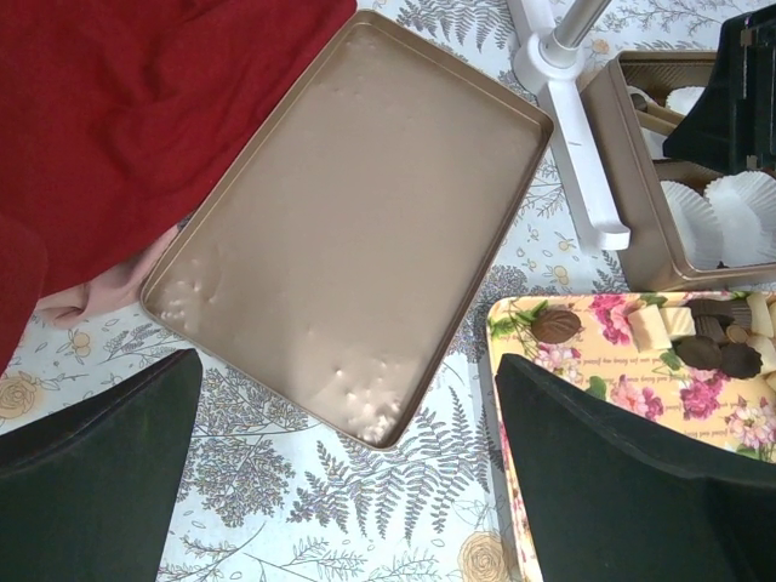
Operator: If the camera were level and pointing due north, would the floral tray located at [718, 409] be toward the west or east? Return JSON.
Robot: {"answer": "east"}
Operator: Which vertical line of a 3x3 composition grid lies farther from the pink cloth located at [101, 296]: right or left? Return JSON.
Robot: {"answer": "right"}
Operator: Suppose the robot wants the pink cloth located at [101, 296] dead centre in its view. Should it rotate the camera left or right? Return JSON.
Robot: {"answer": "left"}
